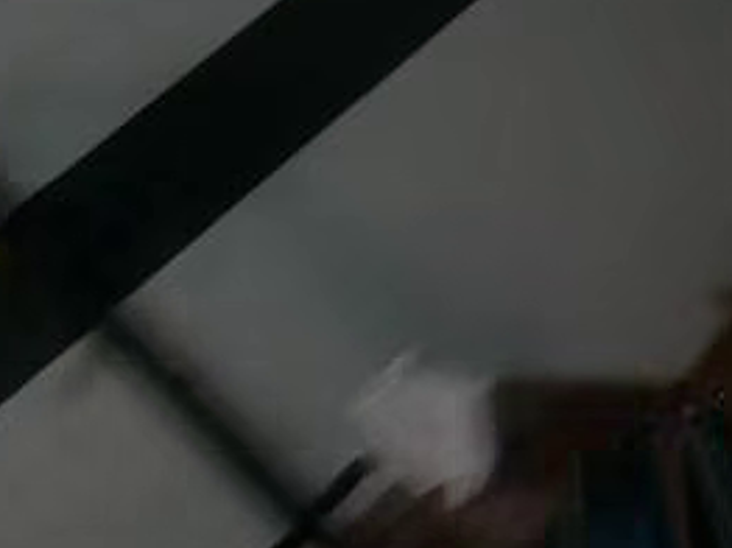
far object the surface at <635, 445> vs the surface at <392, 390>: the surface at <392, 390>
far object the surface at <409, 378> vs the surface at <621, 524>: the surface at <409, 378>
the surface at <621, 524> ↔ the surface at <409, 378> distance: 82 centimeters
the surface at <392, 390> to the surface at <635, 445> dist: 81 centimeters
